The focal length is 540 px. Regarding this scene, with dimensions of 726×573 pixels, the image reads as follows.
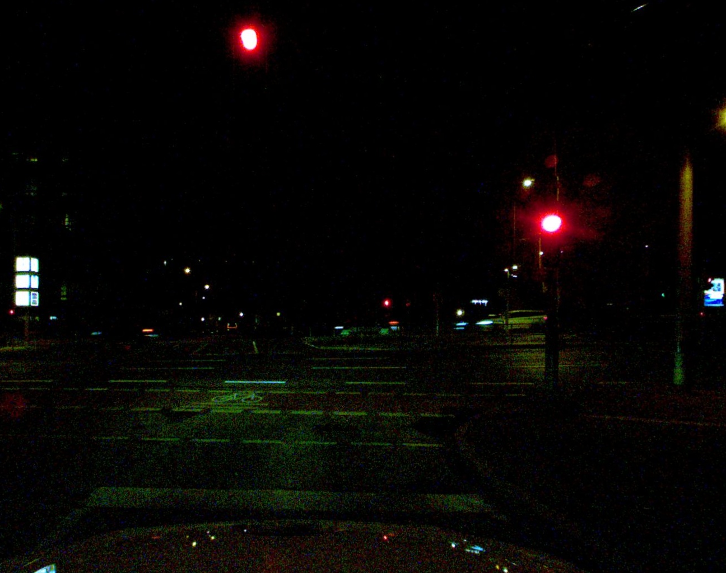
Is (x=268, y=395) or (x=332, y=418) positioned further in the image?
(x=268, y=395)

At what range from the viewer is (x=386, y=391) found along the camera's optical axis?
11739 millimetres

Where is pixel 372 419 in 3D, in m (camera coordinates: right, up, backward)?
(0.12, -2.03, -8.45)

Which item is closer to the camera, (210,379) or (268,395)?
(268,395)

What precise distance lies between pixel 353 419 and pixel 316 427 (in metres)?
0.90

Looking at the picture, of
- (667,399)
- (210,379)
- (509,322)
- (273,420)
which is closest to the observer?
(273,420)

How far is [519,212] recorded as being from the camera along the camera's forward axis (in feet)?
173

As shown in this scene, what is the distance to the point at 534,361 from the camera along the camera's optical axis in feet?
61.3

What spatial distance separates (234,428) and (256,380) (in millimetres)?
5798

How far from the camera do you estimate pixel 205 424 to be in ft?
25.0

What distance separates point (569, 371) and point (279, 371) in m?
8.07

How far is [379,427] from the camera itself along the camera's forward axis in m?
7.95

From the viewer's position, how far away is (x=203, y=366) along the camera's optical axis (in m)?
17.0

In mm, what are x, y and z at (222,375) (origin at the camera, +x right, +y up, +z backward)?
(-3841, -2411, -14399)

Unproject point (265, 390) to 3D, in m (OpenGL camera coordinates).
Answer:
(-2.12, -2.23, -11.55)

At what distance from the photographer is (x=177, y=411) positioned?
8.68 m

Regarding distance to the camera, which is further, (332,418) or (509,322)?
(509,322)

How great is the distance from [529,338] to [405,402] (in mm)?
21496

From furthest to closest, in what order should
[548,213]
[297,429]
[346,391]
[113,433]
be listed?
[346,391]
[548,213]
[297,429]
[113,433]

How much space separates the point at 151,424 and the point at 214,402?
2.31 metres

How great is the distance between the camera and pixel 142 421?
25.2ft

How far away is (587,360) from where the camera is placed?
18.9m

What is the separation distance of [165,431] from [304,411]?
2591 mm
